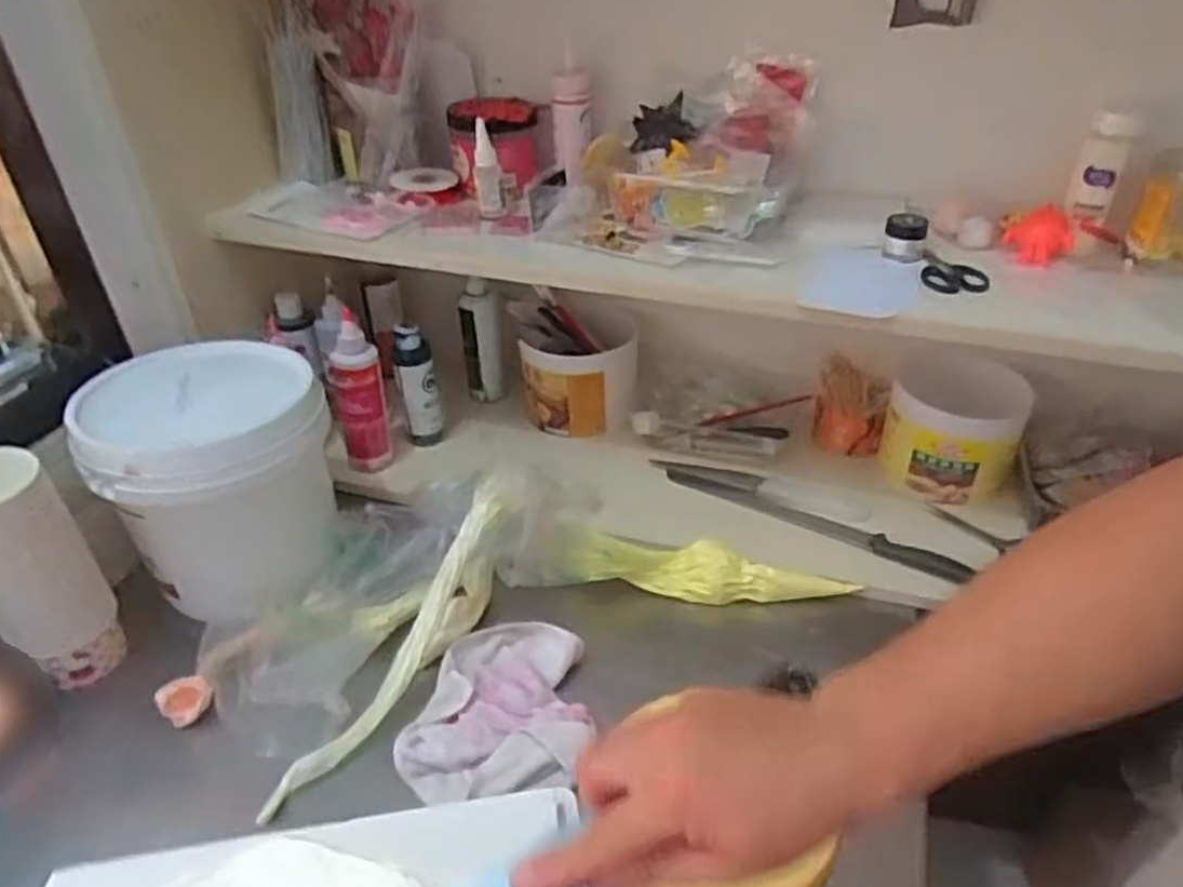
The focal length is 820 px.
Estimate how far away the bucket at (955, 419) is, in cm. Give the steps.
Opposite edges: (883, 428), (1026, 427)
True span ≈ 16.3 cm
Span in pixels = √((1026 - 883)² + (428 - 427)²) = 143 px
Distance = focal length · true span / span in pixels = 820 · 16.3 / 143 = 93.5 cm
